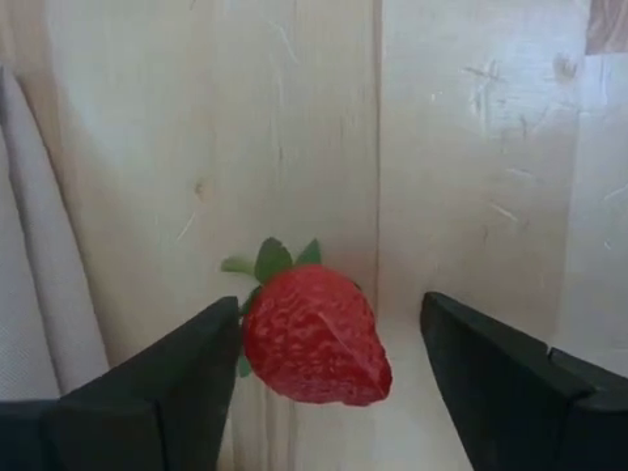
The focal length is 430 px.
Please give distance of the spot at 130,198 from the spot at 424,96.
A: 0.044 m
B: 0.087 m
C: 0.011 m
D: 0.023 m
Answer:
B
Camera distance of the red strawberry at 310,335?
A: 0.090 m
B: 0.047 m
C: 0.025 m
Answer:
A
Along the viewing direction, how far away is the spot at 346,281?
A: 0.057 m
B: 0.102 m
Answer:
B
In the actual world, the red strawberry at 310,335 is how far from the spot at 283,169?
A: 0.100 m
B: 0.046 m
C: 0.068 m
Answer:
B
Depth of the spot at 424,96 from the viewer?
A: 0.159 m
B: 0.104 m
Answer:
B
